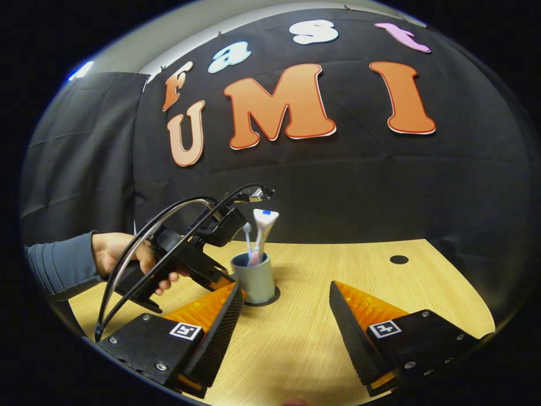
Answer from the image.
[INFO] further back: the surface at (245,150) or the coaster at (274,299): the surface at (245,150)
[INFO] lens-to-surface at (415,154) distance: 36.2 centimetres
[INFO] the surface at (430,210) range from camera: 38.2 centimetres
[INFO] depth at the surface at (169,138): 72.9 centimetres
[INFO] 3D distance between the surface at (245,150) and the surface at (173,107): 53.3 centimetres
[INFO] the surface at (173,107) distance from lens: 68.2 centimetres
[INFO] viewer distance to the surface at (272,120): 50.0 centimetres
